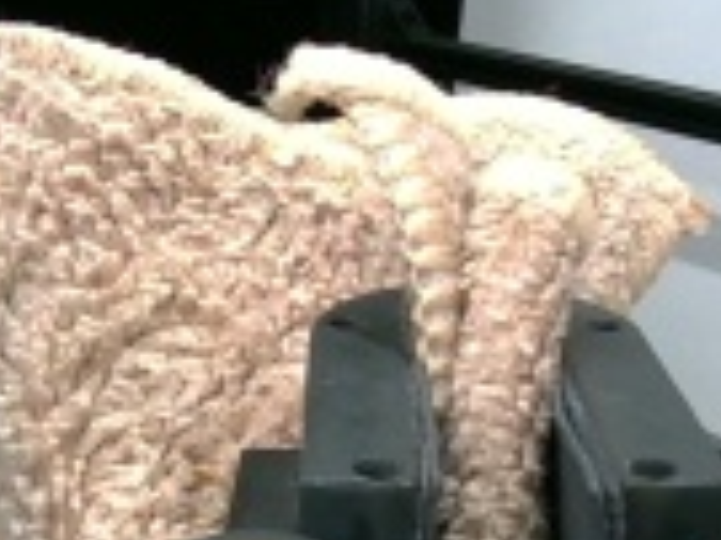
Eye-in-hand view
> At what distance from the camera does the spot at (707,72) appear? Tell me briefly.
The spot at (707,72) lies at roughly 1.399 meters from the camera.
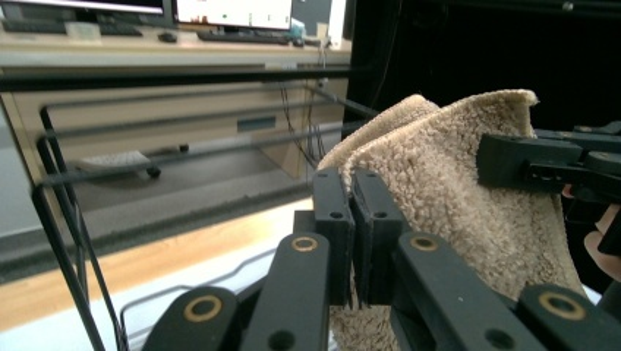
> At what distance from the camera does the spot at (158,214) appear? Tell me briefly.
The spot at (158,214) lies at roughly 1.466 meters from the camera.
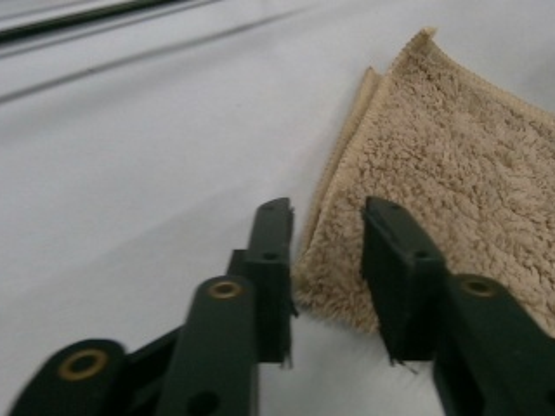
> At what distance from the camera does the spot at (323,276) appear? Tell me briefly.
The spot at (323,276) lies at roughly 0.108 meters from the camera.
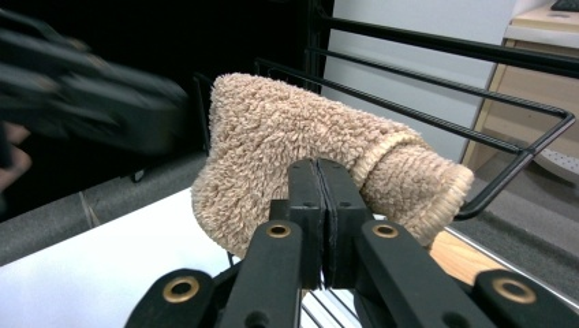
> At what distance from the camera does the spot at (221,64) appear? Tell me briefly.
The spot at (221,64) lies at roughly 1.379 meters from the camera.
